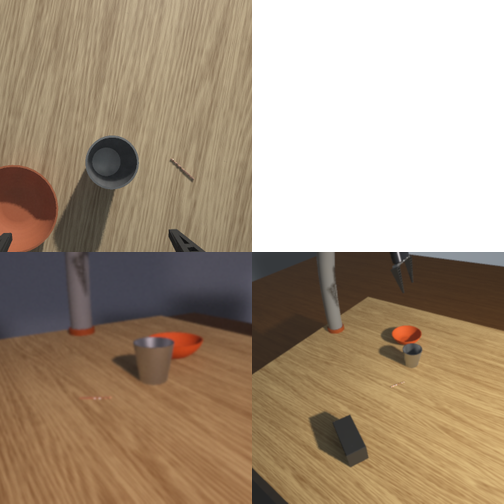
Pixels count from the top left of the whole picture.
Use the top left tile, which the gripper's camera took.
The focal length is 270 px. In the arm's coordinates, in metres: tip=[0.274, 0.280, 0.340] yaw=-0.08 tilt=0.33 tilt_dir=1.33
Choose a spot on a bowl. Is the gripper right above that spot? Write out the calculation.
Bowl: at (12, 207)
Spot straight below the gripper: (80, 185)
Error right in the image ≈ -0.118 m
Error up in the image ≈ -0.034 m
Image right, in the arm's axes = (cos(yaw), sin(yaw)) = (cos(-0.08), sin(-0.08)) = (0.997, -0.080)
Image up, in the arm's axes = (-sin(yaw), cos(yaw)) = (0.080, 0.997)
Move = error right · image right + error up · image up = -0.118 · (0.997, -0.080) + (-0.034) · (0.080, 0.997) = (-0.120, -0.024) m
New position = tip + move = (0.274, 0.280) + (-0.120, -0.024) = (0.154, 0.256) m
Distance to move = √((-0.120)² + (-0.024)²) = 0.122 m
Lined up (within 0.02 m)? 0.122 ≥ 0.02, so no
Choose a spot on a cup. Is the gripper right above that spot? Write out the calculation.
Cup: at (112, 162)
Spot straight below the gripper: (80, 185)
Error right in the image ≈ 0.055 m
Error up in the image ≈ 0.040 m
Image right, in the arm's axes = (cos(yaw), sin(yaw)) = (cos(-0.08), sin(-0.08)) = (0.997, -0.080)
Image up, in the arm's axes = (-sin(yaw), cos(yaw)) = (0.080, 0.997)
Move = error right · image right + error up · image up = 0.055 · (0.997, -0.080) + 0.040 · (0.080, 0.997) = (0.058, 0.035) m
New position = tip + move = (0.274, 0.280) + (0.058, 0.035) = (0.332, 0.315) m
Distance to move = √(0.058² + 0.035²) = 0.068 m
Lined up (within 0.02 m)? 0.068 ≥ 0.02, so no
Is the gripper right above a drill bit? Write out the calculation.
Drill bit: at (183, 169)
Spot straight below the gripper: (80, 185)
Error right in the image ≈ 0.185 m
Error up in the image ≈ 0.024 m
Image right, in the arm's axes = (cos(yaw), sin(yaw)) = (cos(-0.08), sin(-0.08)) = (0.997, -0.080)
Image up, in the arm's axes = (-sin(yaw), cos(yaw)) = (0.080, 0.997)
Move = error right · image right + error up · image up = 0.185 · (0.997, -0.080) + 0.024 · (0.080, 0.997) = (0.186, 0.009) m
New position = tip + move = (0.274, 0.280) + (0.186, 0.009) = (0.460, 0.289) m
Distance to move = √(0.186² + 0.009²) = 0.186 m
Lined up (within 0.02 m)? 0.186 ≥ 0.02, so no
